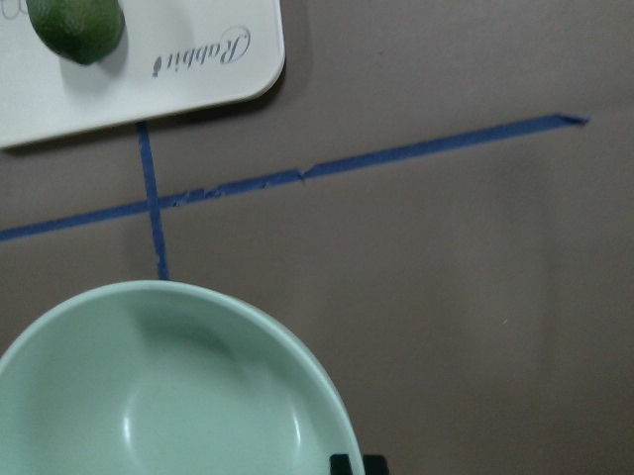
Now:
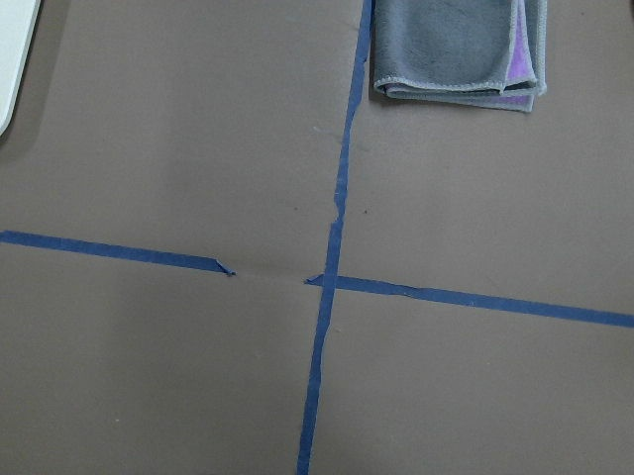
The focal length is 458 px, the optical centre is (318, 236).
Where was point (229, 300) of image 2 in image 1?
[591, 153]
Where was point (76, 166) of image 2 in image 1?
[363, 74]
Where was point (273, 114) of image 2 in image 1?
out of view
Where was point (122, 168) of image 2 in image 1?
[412, 57]
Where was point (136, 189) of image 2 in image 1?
[436, 72]
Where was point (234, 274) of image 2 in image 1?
[588, 121]
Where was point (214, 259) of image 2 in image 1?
[555, 114]
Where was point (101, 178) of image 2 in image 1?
[394, 76]
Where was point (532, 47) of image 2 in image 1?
out of view
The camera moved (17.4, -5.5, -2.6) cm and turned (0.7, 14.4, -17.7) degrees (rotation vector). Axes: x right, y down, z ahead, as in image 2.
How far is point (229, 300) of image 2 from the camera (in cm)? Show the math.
In image 1: (591, 153)
Lens distortion: small
With the camera's turn undone = (591, 153) rotated by (-0.7, -14.4, 17.7) degrees = (464, 228)
Parallax in x = 464 - 229 = 235 px
Pixels from centre = 464 - 318 = 146 px
Depth = (focal length * move right - pixels from centre * move ahead) / parallax = (458 * 17.4 - 146 * (-2.6)) / 235 = (7969.2 - (-379.6)) / 235 = 8348.8 / 235 = 35.5 cm
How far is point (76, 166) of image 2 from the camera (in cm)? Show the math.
In image 1: (363, 74)
Lens distortion: small
With the camera's turn undone = (363, 74) rotated by (-0.7, -14.4, 17.7) degrees = (295, 85)
Parallax in x = 295 - 76 = 219 px
Pixels from centre = 295 - 318 = -23 px
Depth = (focal length * move right - pixels from centre * move ahead) / parallax = (458 * 17.4 - (-23) * (-2.6)) / 219 = (7969.2 - 59.8) / 219 = 7909.4 / 219 = 36.1 cm
